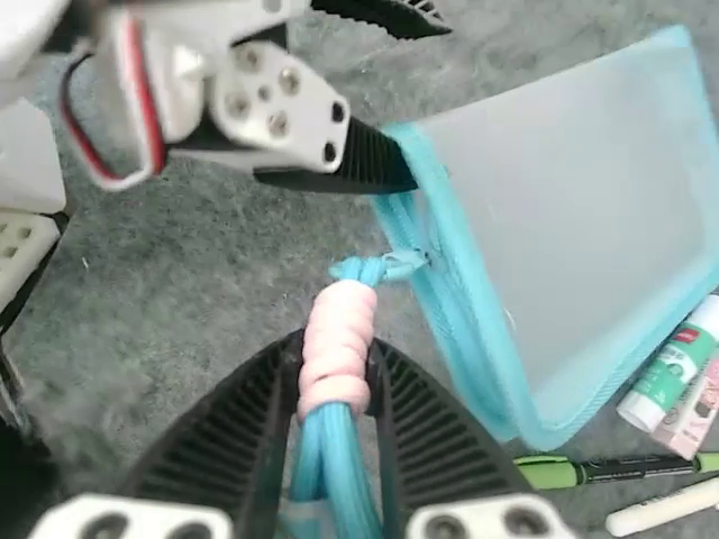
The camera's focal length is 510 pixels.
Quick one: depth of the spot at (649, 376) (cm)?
26.8

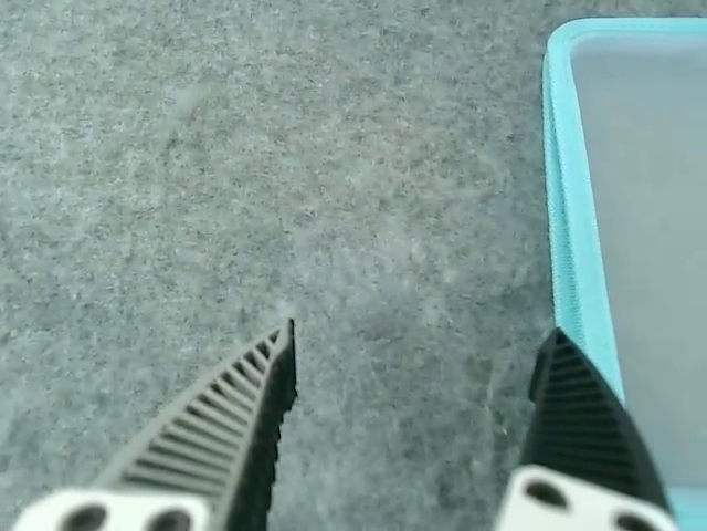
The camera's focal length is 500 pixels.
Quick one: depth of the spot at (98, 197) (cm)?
22.5

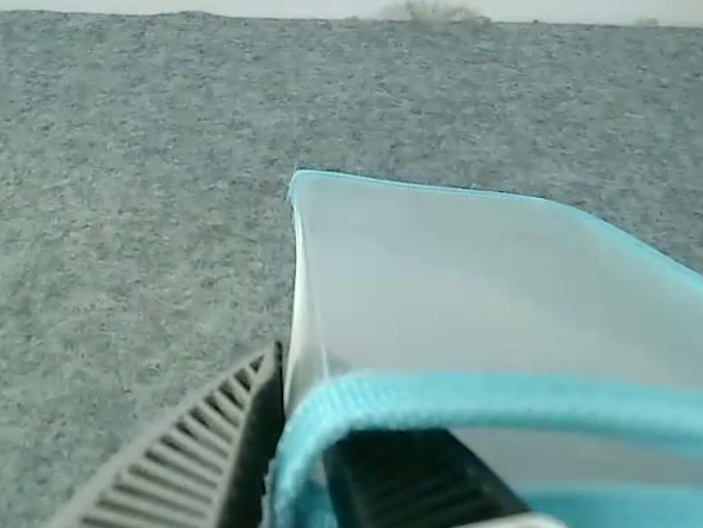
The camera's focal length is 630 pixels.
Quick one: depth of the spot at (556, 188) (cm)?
28.0

